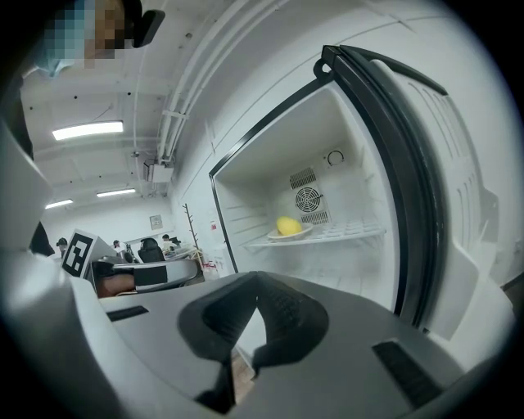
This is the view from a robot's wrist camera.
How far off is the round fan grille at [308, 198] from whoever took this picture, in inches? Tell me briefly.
From the viewpoint of this photo, the round fan grille at [308, 198] is 14.9in away.

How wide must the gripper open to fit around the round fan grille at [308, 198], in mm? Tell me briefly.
Width-wise, the round fan grille at [308, 198] comes in at 77mm.

